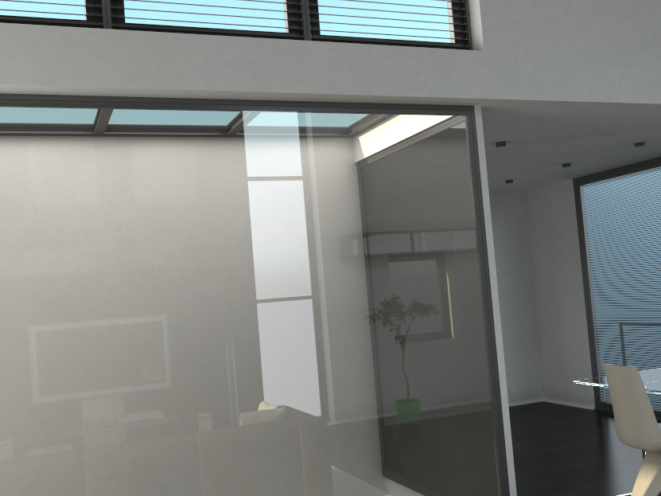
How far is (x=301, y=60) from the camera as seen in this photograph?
3.93 metres

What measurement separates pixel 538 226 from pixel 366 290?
18.0 ft

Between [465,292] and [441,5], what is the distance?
1814 mm

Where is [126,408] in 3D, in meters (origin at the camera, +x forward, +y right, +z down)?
(3.54, -1.04, 0.82)

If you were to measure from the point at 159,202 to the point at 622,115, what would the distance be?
345cm

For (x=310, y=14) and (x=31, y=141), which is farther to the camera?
(x=310, y=14)

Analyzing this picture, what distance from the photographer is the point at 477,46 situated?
14.7 ft

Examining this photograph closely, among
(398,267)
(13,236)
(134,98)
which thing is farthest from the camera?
(398,267)

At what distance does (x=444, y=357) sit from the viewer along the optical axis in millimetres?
4290

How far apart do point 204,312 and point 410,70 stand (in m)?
1.85

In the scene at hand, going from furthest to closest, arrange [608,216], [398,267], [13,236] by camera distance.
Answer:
[608,216], [398,267], [13,236]

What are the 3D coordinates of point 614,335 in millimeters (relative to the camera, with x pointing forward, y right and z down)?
(7970, 3151, 974)

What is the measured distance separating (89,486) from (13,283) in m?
1.07

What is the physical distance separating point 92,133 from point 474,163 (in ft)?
7.59

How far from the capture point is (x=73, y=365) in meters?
3.46

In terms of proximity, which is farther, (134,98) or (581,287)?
(581,287)

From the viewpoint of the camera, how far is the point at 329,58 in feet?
13.1

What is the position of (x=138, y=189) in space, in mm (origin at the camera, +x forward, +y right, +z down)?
(3664, -1005, -309)

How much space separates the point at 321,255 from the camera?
13.2ft

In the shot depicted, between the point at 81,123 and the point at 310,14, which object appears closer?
the point at 81,123

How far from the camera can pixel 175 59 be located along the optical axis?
12.0ft

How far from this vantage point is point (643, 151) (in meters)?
6.92

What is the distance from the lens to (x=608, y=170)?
7.94 m
